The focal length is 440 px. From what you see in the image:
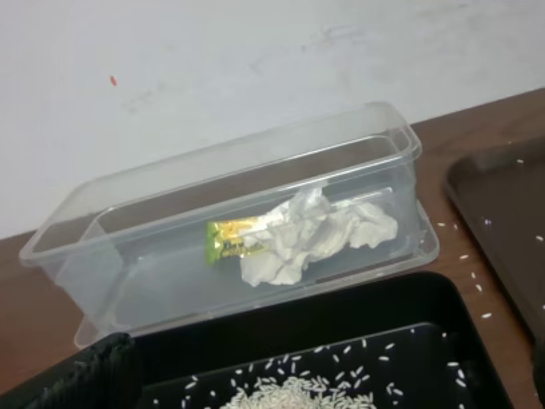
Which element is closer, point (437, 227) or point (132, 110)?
point (437, 227)

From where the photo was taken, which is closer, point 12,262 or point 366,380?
point 366,380

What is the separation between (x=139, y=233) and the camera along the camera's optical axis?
13.44 inches

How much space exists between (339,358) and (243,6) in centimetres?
43.1

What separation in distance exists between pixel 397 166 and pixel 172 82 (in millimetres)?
371

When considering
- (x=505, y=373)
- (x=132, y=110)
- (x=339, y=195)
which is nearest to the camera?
(x=505, y=373)

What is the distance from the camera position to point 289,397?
11.13 inches

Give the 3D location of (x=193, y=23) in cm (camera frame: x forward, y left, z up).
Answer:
(54.7, 9.5, 22.2)

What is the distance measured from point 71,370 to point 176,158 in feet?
1.30

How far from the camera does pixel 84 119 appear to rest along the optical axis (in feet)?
1.98

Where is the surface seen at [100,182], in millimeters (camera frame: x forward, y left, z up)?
(463, 170, 22)

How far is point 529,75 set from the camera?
1.857 feet

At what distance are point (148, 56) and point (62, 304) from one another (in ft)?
1.00

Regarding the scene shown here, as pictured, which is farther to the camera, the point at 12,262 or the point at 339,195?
the point at 12,262

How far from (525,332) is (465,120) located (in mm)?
362

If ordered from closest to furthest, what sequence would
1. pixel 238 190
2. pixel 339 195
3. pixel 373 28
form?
1. pixel 339 195
2. pixel 238 190
3. pixel 373 28

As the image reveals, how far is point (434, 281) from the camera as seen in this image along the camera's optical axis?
28.0cm

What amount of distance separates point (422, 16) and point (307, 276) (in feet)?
1.26

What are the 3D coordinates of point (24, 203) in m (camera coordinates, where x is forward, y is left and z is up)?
(0.662, 0.344, 0.001)

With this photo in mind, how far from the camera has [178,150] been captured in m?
0.62

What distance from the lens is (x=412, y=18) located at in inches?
21.16

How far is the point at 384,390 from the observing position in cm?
26.4

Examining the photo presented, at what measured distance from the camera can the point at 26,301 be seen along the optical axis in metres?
0.51
